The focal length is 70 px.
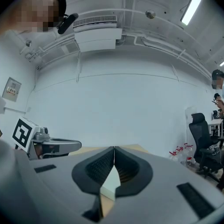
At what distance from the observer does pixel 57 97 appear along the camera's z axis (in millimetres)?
1231

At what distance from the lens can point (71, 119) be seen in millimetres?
1132

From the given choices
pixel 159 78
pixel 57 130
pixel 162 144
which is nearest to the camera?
pixel 162 144

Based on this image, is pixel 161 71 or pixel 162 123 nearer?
pixel 162 123

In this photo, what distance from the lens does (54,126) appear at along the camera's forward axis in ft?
3.65

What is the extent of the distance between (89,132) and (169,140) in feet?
5.08

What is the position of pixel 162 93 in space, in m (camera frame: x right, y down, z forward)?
(1.072, -0.396, 1.190)

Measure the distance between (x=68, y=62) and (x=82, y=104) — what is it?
1440 mm

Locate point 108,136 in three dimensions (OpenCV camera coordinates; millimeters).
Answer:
(-56, 404, 1061)

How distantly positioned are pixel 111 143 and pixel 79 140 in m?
0.58

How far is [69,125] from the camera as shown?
1.11m

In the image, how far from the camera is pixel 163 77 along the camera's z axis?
1.28 metres

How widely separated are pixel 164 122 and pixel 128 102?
82.4 centimetres

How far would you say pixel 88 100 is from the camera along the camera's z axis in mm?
1186

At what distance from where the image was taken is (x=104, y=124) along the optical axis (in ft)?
3.61

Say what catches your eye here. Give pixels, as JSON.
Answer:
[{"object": "folder", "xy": [110, 181]}]

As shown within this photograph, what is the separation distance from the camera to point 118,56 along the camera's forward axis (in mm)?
1420

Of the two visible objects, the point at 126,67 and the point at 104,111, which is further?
the point at 126,67
